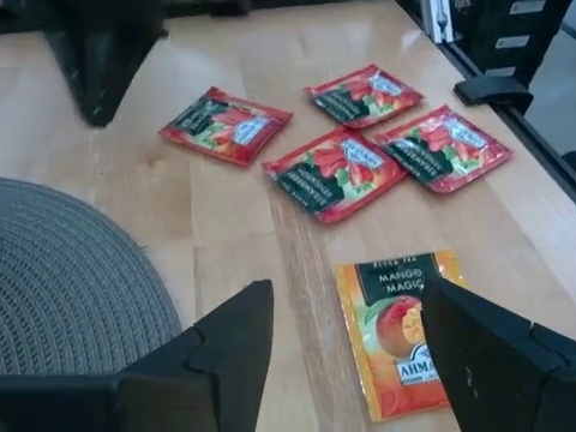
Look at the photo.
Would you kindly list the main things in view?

Tea sachets, round mat, wooden surface, black gripper fingers

Find the depth of the spot at pixel (x=430, y=190). I need it in centimeters.

23.9

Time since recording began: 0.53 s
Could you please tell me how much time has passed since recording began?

0.53 s

Which sits in front relative to the camera, the orange-yellow mango sachet located at (x=397, y=330) or the spot at pixel (x=383, y=35)?

orange-yellow mango sachet located at (x=397, y=330)

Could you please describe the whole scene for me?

Several tea sachets lie on a light wooden surface, four of them red and one orange-yellow with a mango on it. Part of a round grey woven mat is on the left, and black gripper fingers reach in from the bottom edge. Some dark objects are visible along the top of the view.

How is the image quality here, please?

The scene is evenly lit but a little soft, and the dark object at the upper left is blurry.

